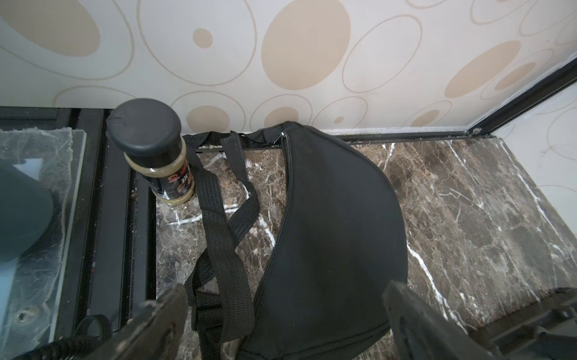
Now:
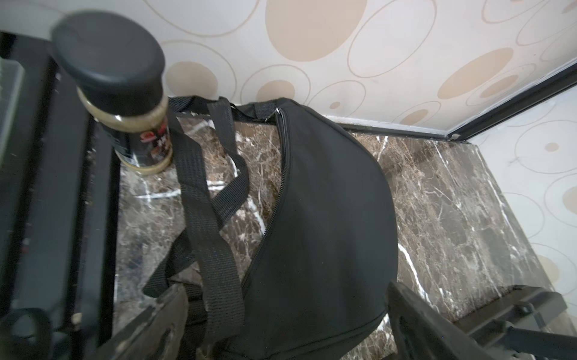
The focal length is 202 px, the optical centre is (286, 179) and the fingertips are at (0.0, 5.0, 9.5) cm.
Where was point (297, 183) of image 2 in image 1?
[300, 199]
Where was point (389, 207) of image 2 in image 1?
[395, 213]
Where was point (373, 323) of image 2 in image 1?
[383, 327]
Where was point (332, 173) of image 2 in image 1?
[335, 186]
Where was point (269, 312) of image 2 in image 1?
[280, 317]
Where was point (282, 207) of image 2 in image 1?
[288, 222]
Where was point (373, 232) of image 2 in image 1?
[379, 239]
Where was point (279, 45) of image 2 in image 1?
[277, 80]
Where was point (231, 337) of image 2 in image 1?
[247, 338]
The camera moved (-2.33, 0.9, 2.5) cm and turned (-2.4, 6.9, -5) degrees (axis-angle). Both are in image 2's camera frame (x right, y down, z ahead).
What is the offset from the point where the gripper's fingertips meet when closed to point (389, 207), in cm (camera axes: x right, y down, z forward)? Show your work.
Match in image 1: (395, 213)
Lens distortion: small
Without the rotation = (395, 213) rotated by (2.4, -6.9, 5) degrees = (362, 211)
Parallax in x = 362 - 389 = -27 px
Pixels from centre = 362 - 286 = 76 px
Depth = (focal length * move right - pixels from centre * move ahead) / parallax = (202 * (-2.33) - 76 * 2.5) / (-27) = (-470.66 - 190) / (-27) = -660.66 / (-27) = 24.5 cm
Right of the camera ≈ 12.6 cm
Down from the camera ≈ 3.2 cm
From the fingertips = (right, down, depth) - fingertips = (12.6, 3.2, 24.5) - (0.0, 5.0, 9.5) = (12.6, -1.8, 15.0) cm
Between the fingers? no
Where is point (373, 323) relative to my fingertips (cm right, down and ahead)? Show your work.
Match in image 1: (383, 327)
Lens distortion: small
Without the rotation = (383, 327) rotated by (2.4, -6.9, 5) degrees = (341, 315)
Parallax in x = 341 - 373 = -32 px
Pixels from centre = 341 - 286 = 55 px
Depth = (focal length * move right - pixels from centre * move ahead) / parallax = (202 * (-2.33) - 55 * 2.5) / (-32) = (-470.66 - 137.5) / (-32) = -608.16 / (-32) = 19.0 cm
Right of the camera ≈ 8.3 cm
Down from the camera ≈ 12.7 cm
From the fingertips = (right, down, depth) - fingertips = (8.3, 12.7, 19.0) - (0.0, 5.0, 9.5) = (8.3, 7.7, 9.5) cm
Between the fingers? no
